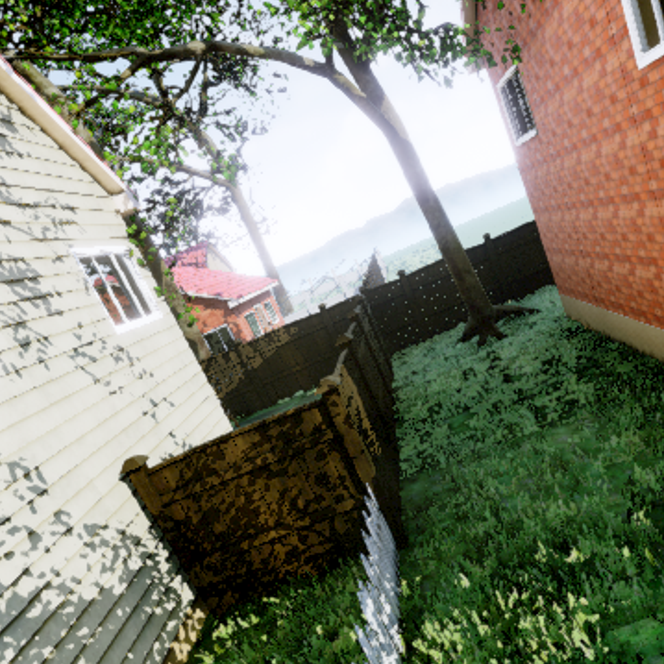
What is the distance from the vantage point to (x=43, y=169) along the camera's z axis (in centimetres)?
995

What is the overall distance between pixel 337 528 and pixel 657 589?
13.6 ft

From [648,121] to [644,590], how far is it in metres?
5.82

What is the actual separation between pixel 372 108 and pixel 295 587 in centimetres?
1183

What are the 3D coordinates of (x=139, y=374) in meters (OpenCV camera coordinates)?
(-2.98, 0.75, 9.77)

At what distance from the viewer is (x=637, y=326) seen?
10.4 m

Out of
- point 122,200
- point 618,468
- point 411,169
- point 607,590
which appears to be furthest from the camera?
point 411,169

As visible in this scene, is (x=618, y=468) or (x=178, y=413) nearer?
(x=618, y=468)

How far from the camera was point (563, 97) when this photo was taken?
10.3 meters

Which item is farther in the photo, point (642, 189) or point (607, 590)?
point (642, 189)

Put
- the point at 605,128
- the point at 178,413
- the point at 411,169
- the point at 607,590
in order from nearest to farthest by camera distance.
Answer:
the point at 607,590
the point at 605,128
the point at 178,413
the point at 411,169

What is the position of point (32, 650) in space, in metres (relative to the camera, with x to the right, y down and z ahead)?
(-2.73, 2.95, 5.43)

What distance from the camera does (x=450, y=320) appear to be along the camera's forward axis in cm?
2023

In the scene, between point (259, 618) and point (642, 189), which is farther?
point (642, 189)

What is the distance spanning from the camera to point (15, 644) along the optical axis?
530 centimetres

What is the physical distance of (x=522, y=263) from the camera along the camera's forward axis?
19.7m

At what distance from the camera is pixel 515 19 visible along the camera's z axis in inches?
448

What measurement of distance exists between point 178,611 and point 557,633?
16.6 feet

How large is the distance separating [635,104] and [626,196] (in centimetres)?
160

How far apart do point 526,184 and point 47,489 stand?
1236cm

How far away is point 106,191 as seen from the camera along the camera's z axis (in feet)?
38.8

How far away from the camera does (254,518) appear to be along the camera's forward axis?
7.93 metres

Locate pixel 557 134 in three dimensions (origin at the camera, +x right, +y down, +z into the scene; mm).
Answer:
(4228, -3591, 11161)
